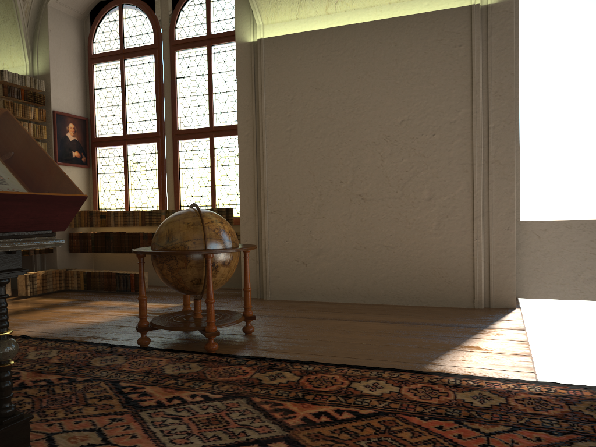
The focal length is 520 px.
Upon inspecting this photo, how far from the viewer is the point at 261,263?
8.09m

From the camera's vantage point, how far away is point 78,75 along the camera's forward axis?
10.1m

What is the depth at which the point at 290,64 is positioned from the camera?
7684 millimetres

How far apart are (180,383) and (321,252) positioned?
157 inches

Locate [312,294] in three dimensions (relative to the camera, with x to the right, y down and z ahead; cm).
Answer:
(22, 91, 771)

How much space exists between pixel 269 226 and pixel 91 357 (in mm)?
3719

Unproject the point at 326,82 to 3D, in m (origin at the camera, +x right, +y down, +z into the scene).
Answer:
(0.42, -2.20, 7.49)

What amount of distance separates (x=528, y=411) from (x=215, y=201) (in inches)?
273

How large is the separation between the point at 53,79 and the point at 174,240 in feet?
20.9

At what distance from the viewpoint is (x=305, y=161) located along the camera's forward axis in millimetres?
7662

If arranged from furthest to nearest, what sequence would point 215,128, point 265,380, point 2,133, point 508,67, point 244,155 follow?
point 215,128, point 244,155, point 508,67, point 265,380, point 2,133

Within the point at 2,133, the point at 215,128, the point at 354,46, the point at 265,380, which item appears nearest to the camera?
the point at 2,133

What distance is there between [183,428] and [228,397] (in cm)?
55

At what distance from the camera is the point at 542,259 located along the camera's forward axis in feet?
24.5

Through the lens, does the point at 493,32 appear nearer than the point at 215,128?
Yes

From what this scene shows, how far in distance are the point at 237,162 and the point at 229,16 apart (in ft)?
8.48

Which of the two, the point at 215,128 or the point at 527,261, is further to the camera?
the point at 215,128

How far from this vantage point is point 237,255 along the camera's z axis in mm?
5326

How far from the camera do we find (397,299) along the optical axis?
725 centimetres

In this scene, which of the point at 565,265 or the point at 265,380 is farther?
the point at 565,265

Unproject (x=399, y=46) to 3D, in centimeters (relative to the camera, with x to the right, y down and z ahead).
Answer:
(140, -257, 710)

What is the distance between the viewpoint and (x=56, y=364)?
14.9 ft

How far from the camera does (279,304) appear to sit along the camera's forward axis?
749 centimetres
